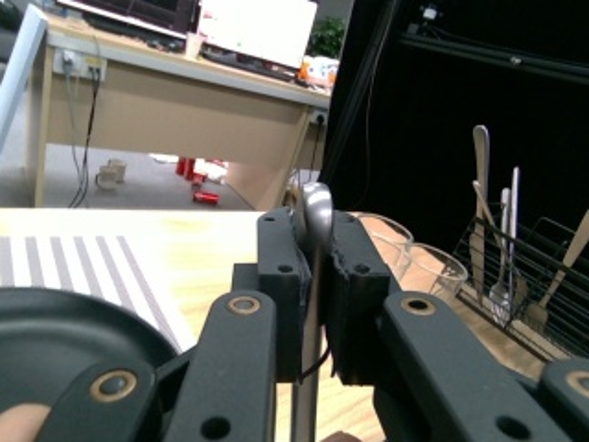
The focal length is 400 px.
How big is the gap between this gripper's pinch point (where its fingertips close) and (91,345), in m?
0.244

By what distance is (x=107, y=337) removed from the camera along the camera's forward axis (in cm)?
29.2

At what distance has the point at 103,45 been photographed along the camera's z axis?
135.9 centimetres

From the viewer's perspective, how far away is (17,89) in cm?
127.8

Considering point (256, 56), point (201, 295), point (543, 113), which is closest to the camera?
point (201, 295)

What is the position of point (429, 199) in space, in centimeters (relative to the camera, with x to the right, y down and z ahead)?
(50.6, -8.0, 154.0)

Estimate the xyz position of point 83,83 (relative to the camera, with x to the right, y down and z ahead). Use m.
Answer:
(-0.757, -0.493, 1.381)

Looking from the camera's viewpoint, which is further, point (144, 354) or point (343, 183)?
point (343, 183)

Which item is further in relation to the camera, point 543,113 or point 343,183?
point 343,183

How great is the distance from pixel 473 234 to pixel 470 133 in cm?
102.1

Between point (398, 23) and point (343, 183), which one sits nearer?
point (398, 23)

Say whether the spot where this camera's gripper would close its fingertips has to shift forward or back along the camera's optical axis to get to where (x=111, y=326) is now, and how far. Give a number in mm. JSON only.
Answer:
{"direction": "forward", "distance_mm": 183}

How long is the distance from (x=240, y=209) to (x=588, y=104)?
1.649 m

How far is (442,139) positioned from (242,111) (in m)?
0.878

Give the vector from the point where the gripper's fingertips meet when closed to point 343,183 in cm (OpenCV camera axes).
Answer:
(20.7, -17.3, 165.1)

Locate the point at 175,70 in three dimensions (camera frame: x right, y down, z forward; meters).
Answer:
(-0.471, -0.593, 1.548)

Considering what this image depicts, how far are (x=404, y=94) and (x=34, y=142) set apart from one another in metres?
1.496

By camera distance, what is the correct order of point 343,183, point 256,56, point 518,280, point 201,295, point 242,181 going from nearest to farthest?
1. point 201,295
2. point 518,280
3. point 343,183
4. point 256,56
5. point 242,181

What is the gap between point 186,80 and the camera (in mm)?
1603

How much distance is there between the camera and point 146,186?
7.086ft

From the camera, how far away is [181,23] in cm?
191.3

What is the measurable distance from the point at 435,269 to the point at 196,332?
28.5 centimetres

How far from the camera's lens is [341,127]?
5.580ft

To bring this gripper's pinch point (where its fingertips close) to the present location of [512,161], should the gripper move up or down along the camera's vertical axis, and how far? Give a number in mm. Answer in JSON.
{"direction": "up", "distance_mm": 195}

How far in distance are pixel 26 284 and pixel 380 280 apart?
1.172 ft

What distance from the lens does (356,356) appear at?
0.084 metres

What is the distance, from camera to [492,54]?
4.144 ft
